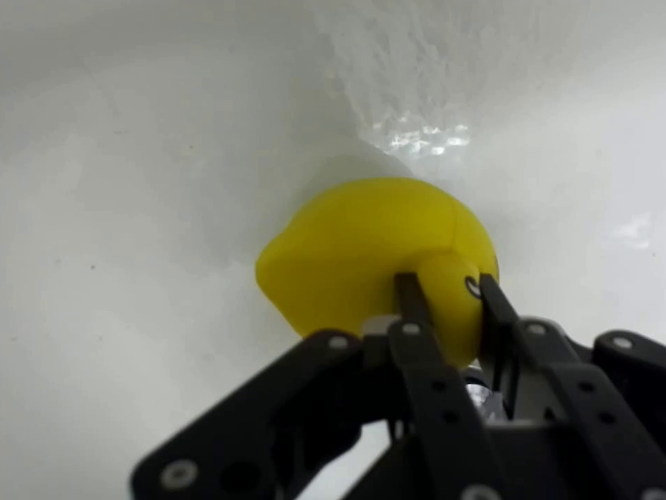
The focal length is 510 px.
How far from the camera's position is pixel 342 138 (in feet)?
0.758

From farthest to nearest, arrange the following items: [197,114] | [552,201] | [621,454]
[552,201] → [197,114] → [621,454]

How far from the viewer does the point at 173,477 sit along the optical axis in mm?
82

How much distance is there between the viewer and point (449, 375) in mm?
100

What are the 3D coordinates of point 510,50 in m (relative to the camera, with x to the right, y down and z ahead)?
(0.080, -0.090, 0.226)

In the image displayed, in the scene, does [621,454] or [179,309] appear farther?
[179,309]

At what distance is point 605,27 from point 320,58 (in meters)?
0.129

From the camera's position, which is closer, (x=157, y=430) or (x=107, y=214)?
(x=107, y=214)

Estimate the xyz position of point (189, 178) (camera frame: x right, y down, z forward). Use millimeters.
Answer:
(-64, -32, 229)

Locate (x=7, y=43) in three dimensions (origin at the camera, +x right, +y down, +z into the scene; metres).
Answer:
(-0.131, -0.083, 0.210)

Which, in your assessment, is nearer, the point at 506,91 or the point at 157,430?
the point at 506,91

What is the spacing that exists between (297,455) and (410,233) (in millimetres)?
85

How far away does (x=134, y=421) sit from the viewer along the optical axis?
9.82 inches

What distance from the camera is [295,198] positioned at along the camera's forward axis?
235 millimetres

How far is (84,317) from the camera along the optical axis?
0.238m

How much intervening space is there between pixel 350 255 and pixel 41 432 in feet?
0.606

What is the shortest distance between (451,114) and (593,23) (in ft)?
0.244

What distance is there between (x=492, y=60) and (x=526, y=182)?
59 millimetres

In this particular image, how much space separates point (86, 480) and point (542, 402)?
0.235 meters

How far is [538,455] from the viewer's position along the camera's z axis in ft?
0.286

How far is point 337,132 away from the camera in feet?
0.756

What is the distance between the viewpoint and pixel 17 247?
230 mm

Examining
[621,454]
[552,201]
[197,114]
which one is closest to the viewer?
[621,454]
